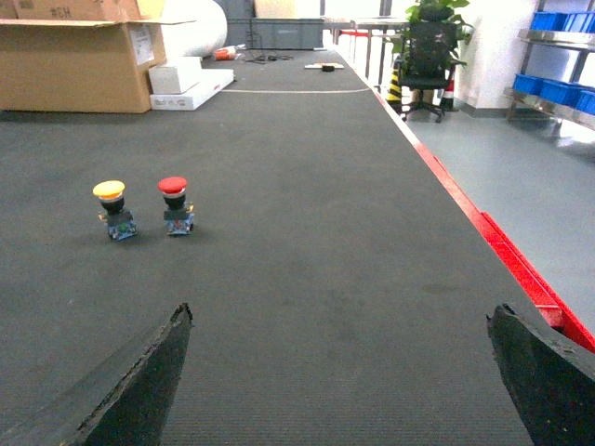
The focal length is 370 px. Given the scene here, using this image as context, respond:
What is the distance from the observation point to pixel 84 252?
500mm

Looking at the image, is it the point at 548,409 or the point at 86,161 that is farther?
the point at 86,161

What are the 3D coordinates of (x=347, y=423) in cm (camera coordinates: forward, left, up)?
(30.2, -3.5, -15.6)

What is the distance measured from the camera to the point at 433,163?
809mm

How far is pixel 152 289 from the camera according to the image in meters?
0.437

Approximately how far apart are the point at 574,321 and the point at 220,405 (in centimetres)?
37.4

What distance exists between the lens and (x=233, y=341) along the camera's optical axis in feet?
1.216

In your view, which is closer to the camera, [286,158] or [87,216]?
[87,216]

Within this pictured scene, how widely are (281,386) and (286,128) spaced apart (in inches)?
31.62

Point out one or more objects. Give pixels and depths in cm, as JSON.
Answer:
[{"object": "red edge strip", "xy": [506, 256], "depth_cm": 50.7}]

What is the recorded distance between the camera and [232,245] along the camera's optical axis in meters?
0.517

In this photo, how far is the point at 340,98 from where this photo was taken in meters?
1.346

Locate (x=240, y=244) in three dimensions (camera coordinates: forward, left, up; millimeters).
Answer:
(520, 88, -19)

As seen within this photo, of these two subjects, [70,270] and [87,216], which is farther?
[87,216]

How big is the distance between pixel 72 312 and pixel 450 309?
0.412 meters

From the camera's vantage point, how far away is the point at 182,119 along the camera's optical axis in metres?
1.090

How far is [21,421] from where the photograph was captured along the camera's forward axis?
302 mm

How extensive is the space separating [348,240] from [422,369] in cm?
22.8
